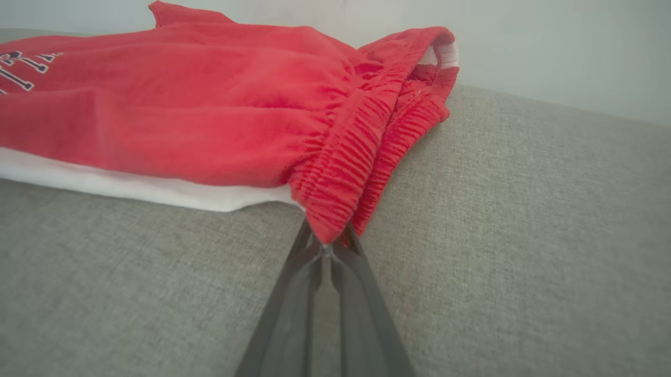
### how far away is pixel 65,293 from the camera in this shot
Give it in m. Tell me briefly.
0.096 m from the camera.

### Between pixel 527,357 and pixel 264,220, how much farther out is the latter? Give it in m. Answer in a sentence.
Pixel 264,220 is farther by 0.030 m.

### Estimate the distance between the camera and pixel 370,21. Give it in m. Answer in a sentence.
The depth is 0.306 m.

### Judging from the image, how far is pixel 527,357 from pixel 180,315? Give it in m. Tell me briefly.
Estimated: 0.123 m.

### Compute the depth of pixel 479,97 in camera coordinates. Give it in m. Tell me briefly.
Depth: 0.179 m.

